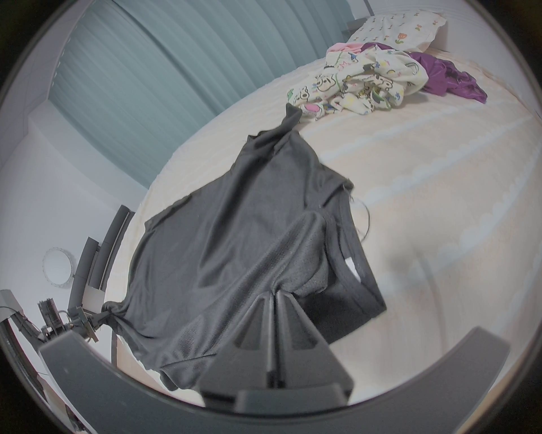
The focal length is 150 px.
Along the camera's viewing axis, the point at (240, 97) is 1144 mm out.
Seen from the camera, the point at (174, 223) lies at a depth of 295 mm.
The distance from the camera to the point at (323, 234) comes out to 110 mm.
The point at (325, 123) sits 210 mm from the camera.
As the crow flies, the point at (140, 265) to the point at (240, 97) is 1525 mm.
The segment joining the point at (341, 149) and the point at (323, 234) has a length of 124 mm.
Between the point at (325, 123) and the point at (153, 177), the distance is 2535 mm.
